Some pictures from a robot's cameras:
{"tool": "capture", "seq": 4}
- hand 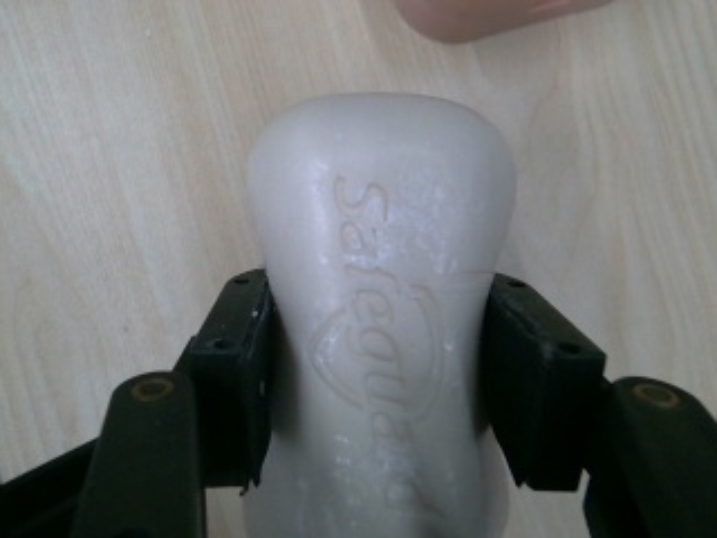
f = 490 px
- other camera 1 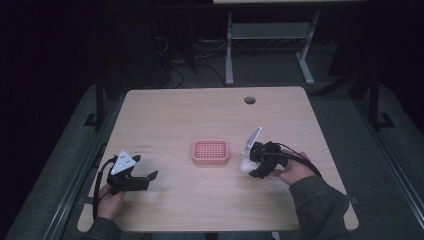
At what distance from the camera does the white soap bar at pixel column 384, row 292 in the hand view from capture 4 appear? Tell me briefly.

Maybe 69 mm.

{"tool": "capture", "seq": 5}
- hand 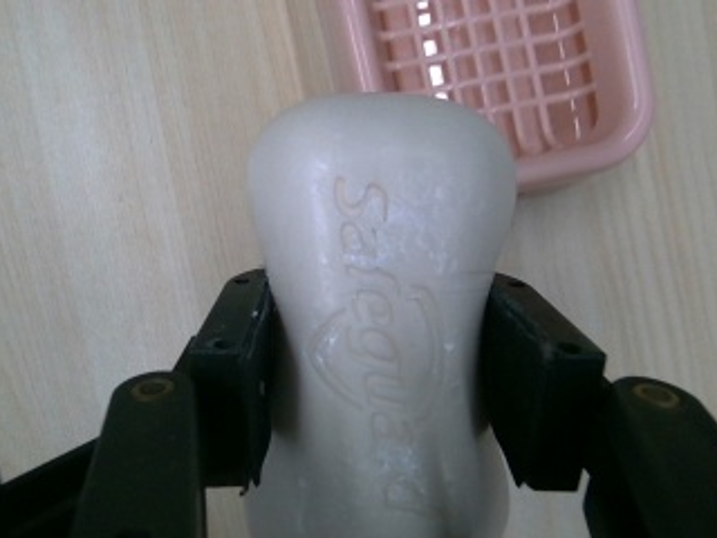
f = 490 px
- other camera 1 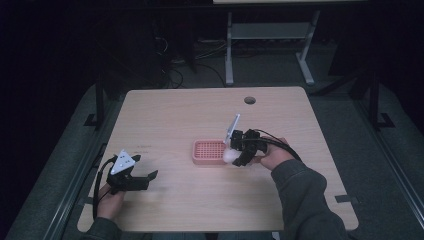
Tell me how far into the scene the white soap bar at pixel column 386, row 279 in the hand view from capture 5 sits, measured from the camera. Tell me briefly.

Estimated at 69 mm.

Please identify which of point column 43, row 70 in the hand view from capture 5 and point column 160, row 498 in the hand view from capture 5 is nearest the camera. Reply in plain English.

Point column 160, row 498 in the hand view from capture 5, I think.

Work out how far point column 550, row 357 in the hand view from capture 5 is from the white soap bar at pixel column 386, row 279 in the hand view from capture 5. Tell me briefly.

~24 mm

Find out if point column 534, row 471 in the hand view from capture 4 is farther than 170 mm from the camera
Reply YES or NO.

NO.

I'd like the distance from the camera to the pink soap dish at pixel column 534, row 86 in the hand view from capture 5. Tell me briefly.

Somewhere near 159 mm.

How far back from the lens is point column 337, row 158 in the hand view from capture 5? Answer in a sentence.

Its depth is about 69 mm.

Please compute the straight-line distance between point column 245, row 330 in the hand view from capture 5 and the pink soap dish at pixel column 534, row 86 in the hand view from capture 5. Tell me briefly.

Somewhere around 132 mm.

